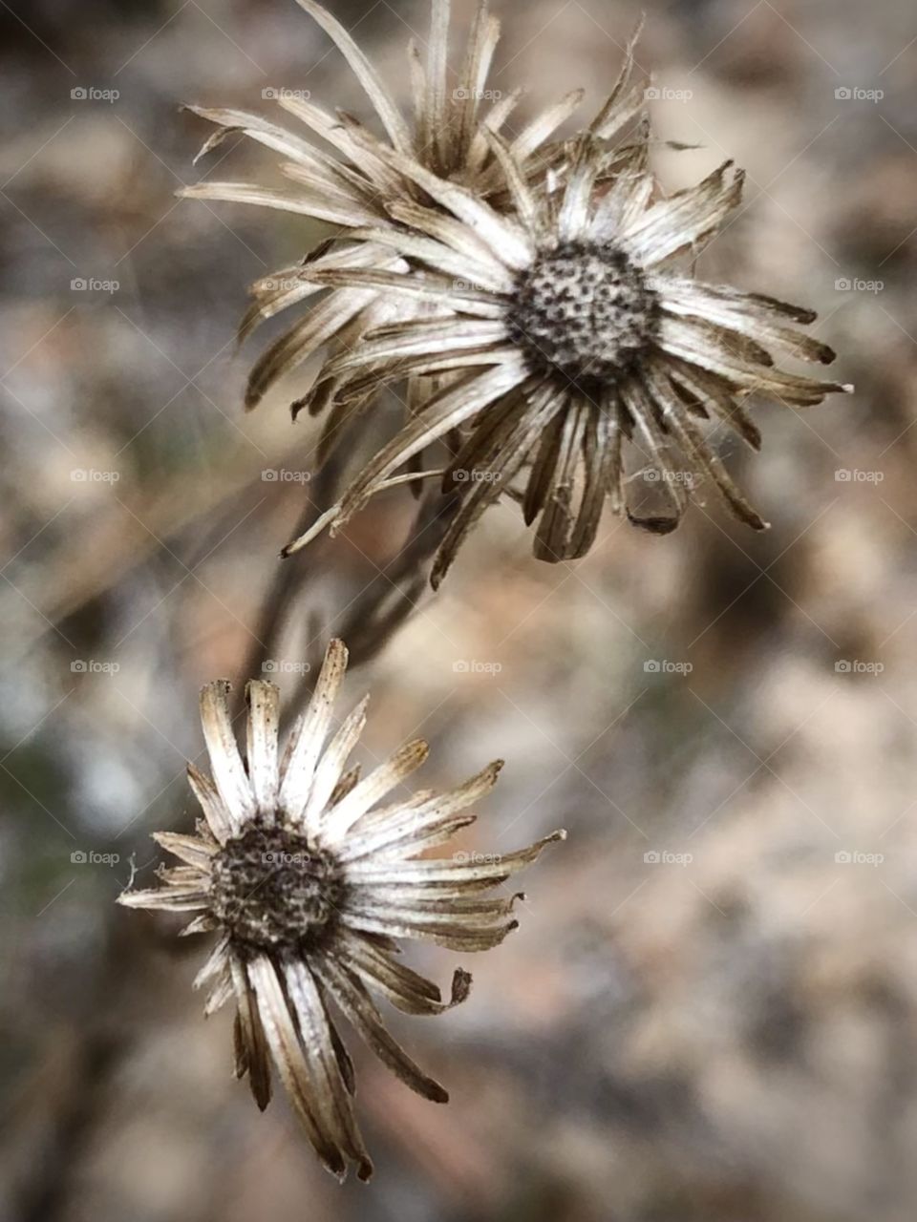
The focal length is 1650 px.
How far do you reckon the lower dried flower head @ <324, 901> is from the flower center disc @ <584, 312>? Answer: ~0.024m
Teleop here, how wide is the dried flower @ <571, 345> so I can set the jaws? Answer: ~0.017m
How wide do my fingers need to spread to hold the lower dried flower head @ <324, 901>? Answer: ~0.017m
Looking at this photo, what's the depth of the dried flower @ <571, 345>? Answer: ~0.059m
